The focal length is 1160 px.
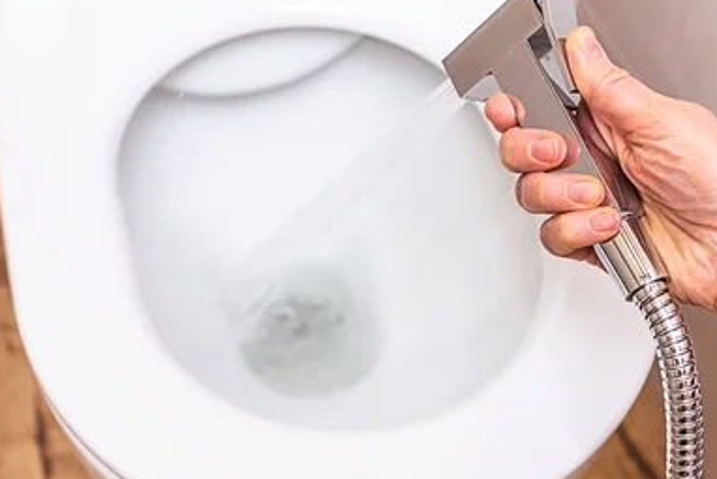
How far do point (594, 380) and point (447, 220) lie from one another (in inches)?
8.5

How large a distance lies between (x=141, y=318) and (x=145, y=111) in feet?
0.66

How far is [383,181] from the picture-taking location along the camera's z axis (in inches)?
30.9

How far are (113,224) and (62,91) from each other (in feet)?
0.33

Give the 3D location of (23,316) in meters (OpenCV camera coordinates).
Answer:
(-0.17, 0.04, 0.58)

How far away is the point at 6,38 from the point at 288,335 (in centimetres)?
28

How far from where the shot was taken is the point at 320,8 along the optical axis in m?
0.73

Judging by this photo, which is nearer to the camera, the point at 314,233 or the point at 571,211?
the point at 571,211

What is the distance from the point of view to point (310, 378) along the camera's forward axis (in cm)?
80

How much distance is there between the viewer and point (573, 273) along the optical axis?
0.62 m

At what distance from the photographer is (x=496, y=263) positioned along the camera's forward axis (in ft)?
2.39

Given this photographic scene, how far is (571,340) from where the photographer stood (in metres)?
0.59

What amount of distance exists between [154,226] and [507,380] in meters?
0.29

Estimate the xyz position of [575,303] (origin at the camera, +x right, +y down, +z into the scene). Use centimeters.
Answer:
(11, 3, 61)

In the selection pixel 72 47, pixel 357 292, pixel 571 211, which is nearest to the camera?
pixel 571 211

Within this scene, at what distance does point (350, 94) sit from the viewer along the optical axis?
0.81m

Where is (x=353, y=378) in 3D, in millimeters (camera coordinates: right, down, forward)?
(-3, 93, 782)

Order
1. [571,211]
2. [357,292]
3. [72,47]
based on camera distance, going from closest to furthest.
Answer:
[571,211] → [72,47] → [357,292]

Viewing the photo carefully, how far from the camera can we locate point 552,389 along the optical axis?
575 mm

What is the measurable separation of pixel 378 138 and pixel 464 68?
247 millimetres

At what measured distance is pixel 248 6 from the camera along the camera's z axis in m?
0.72

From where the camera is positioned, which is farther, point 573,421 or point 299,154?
point 299,154

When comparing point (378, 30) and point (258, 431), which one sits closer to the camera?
point (258, 431)
